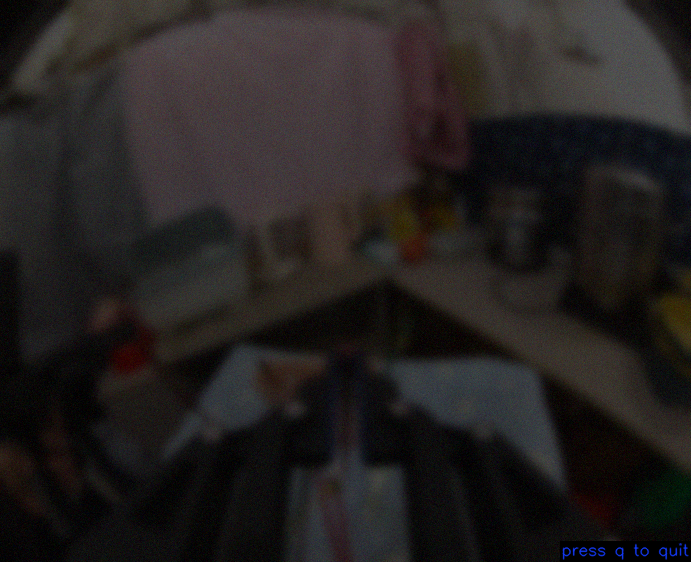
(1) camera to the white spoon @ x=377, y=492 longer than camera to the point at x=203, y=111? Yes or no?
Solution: No
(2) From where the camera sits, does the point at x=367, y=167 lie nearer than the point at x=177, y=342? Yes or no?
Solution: No
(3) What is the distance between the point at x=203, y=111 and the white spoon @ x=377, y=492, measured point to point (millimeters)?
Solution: 1130
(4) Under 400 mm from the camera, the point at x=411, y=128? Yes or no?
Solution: No
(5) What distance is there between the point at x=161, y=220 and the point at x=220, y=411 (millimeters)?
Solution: 714
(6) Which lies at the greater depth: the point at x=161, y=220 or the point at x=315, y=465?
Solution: point at x=161, y=220
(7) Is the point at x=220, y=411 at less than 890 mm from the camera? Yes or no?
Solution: Yes
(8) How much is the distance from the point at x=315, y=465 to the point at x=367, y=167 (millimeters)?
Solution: 1210
